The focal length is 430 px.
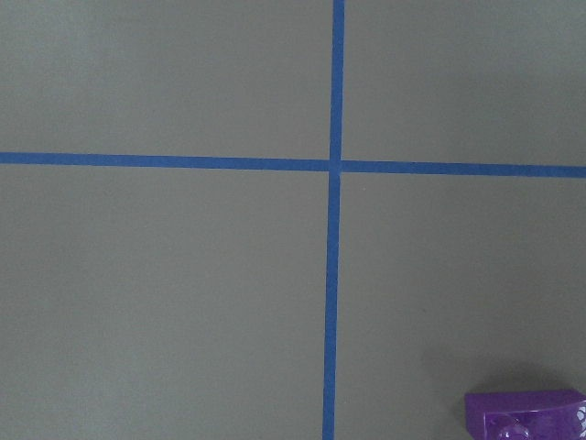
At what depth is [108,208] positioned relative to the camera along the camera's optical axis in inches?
14.44

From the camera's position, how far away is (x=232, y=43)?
1.200 feet

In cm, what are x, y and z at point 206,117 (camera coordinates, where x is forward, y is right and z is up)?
(36.6, -7.5, 9.0)

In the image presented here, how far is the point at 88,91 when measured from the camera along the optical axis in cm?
36.8

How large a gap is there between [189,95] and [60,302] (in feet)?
0.689

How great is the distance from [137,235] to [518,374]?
345mm

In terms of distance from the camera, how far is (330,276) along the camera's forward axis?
1.187 feet

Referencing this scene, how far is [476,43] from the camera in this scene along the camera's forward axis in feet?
1.183

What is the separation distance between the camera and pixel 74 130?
0.368 metres

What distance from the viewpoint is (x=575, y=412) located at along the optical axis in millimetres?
333

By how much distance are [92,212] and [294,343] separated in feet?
0.679

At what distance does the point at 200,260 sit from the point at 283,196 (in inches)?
3.52

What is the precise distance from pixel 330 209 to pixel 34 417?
313 millimetres

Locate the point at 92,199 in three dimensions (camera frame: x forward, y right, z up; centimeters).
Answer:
(36.7, -17.3, 2.0)

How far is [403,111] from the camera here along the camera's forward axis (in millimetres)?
362

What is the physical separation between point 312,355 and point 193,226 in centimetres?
14.9

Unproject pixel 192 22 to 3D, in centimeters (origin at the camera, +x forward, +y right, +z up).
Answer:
(36.7, -8.7, 17.2)

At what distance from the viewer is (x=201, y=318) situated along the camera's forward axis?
0.364 meters
